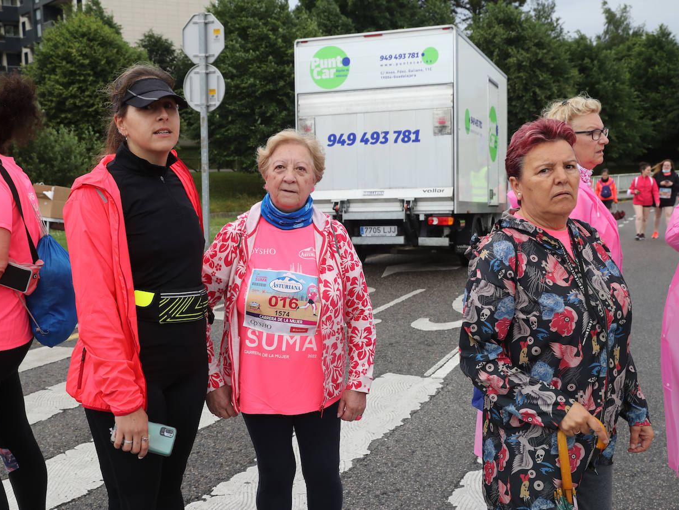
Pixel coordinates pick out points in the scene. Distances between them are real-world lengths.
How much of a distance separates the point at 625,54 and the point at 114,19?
48.7m

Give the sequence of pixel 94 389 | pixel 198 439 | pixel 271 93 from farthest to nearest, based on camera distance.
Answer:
pixel 271 93
pixel 198 439
pixel 94 389

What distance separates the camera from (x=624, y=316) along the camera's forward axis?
215 cm

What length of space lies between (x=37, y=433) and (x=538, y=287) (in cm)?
352

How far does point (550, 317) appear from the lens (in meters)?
2.02

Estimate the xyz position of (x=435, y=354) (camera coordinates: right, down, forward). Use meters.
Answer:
(0.89, 0.92, 6.07)

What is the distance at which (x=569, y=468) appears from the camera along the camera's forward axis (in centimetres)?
204

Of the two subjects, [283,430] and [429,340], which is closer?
[283,430]

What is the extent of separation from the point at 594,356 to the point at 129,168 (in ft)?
5.35

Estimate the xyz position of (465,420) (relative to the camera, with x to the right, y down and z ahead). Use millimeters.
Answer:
(855, 1121, 4430)

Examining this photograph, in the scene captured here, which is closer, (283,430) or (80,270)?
(80,270)

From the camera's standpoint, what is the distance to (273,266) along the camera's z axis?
8.18 feet

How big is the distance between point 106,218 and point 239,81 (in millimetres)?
29281

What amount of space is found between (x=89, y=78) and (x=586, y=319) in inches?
1327

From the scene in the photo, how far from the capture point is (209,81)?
9070 mm

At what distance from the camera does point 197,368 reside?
2.33 m

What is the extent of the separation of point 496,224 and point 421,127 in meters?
8.23

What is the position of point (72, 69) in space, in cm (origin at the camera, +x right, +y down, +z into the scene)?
(-1310, -910, 3183)

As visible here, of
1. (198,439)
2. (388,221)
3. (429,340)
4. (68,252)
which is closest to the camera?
(68,252)

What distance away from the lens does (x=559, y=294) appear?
2033 millimetres

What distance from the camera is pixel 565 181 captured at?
2.15 m

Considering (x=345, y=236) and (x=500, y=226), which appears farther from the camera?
(x=345, y=236)

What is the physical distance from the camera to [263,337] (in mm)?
2490
